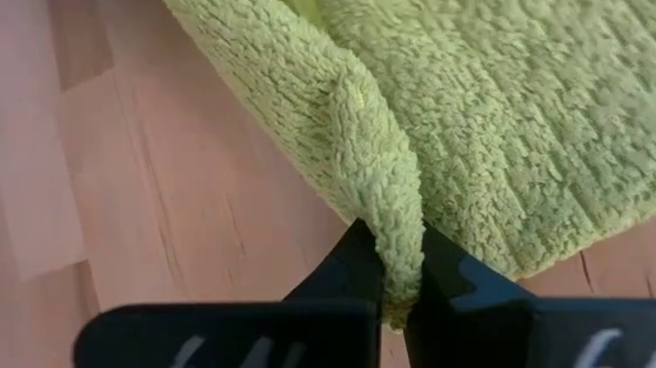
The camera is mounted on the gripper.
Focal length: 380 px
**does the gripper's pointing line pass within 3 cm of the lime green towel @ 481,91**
No.

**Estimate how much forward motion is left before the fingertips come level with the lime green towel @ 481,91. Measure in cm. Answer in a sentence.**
Moving straight along its axis, the tool tip reaches the level of the lime green towel @ 481,91 after 1.4 cm.

